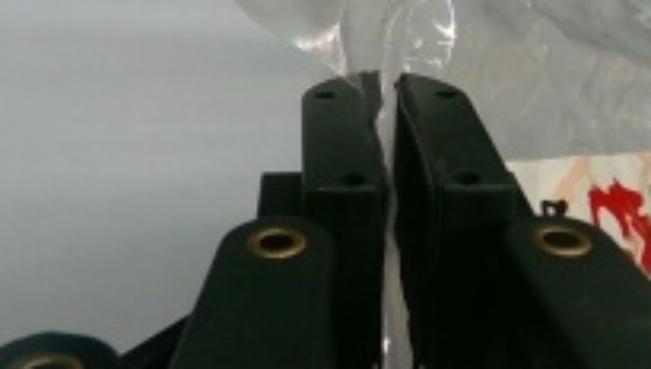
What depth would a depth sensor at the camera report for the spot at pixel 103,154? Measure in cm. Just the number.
18.9

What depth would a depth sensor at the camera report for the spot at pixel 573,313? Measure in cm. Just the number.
6.5

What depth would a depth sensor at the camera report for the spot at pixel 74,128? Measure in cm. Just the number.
18.9

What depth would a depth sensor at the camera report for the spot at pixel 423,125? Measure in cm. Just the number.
9.9

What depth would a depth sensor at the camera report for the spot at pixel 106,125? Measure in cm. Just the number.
19.4

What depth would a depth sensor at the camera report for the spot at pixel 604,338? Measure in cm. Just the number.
6.1

